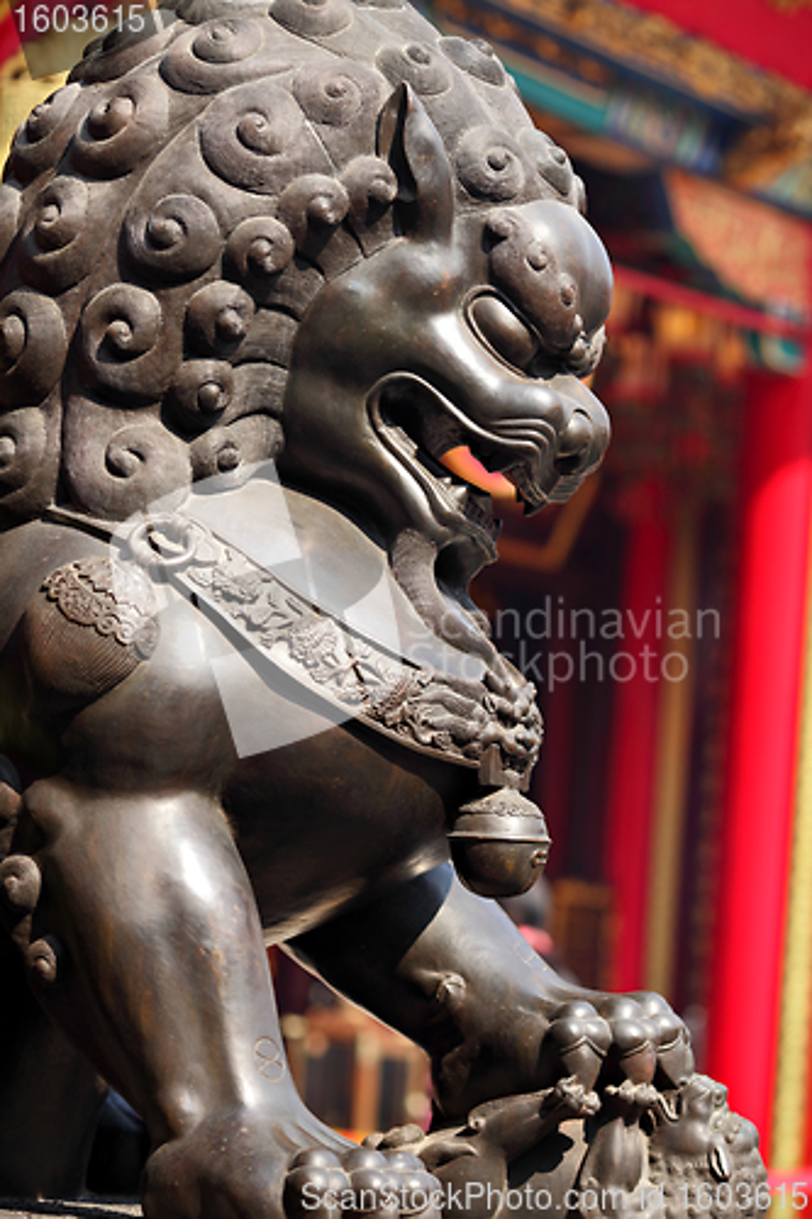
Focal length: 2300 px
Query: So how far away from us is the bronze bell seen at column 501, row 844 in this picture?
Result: About 270.7 cm from the camera.
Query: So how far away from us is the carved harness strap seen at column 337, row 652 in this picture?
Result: About 263.9 cm from the camera.
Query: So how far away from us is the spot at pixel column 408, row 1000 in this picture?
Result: About 289.1 cm from the camera.
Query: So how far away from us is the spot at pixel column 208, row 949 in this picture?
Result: About 254.9 cm from the camera.
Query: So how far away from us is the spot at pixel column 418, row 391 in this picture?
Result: About 276.0 cm from the camera.
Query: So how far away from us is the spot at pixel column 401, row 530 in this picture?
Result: About 279.2 cm from the camera.
